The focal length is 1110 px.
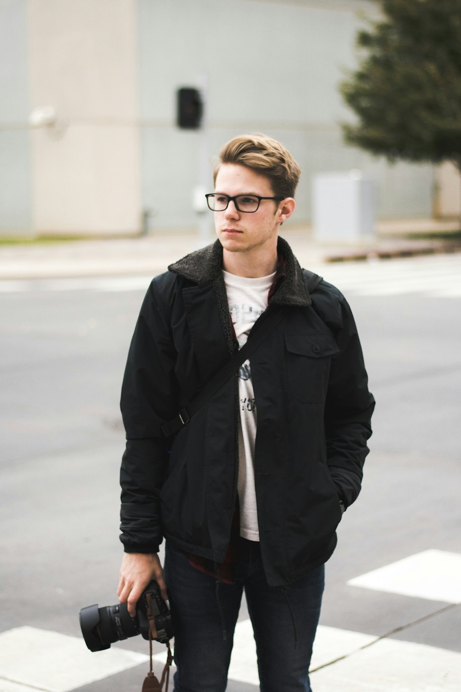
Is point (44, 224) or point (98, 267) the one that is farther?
point (44, 224)

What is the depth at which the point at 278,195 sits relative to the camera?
2.70 m

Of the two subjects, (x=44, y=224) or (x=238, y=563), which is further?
(x=44, y=224)

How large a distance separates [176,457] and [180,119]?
2068 centimetres

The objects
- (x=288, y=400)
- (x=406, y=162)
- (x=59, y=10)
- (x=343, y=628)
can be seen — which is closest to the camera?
(x=288, y=400)

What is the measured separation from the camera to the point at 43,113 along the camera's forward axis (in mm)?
32409

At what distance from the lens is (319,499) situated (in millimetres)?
2676

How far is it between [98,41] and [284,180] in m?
30.2

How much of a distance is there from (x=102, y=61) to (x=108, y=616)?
3032 cm

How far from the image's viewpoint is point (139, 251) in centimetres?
2738

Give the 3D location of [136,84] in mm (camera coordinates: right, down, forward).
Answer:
(-2699, -7521, 32028)

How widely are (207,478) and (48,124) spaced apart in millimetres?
31174

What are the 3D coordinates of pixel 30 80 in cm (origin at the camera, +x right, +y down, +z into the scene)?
(-597, -794, 3318)

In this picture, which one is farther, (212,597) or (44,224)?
(44,224)

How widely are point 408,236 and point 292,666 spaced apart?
97.5 feet

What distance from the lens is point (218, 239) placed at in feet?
9.06

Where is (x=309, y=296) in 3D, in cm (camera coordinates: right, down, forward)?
(19, -12, 273)

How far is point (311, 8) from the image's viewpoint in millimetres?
35476

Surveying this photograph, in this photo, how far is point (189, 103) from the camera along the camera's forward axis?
22.8 metres

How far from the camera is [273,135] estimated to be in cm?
3587

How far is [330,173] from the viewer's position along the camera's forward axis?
3753cm

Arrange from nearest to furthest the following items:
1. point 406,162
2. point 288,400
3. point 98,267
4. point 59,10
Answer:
point 288,400 → point 98,267 → point 59,10 → point 406,162

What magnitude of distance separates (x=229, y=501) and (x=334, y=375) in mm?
437
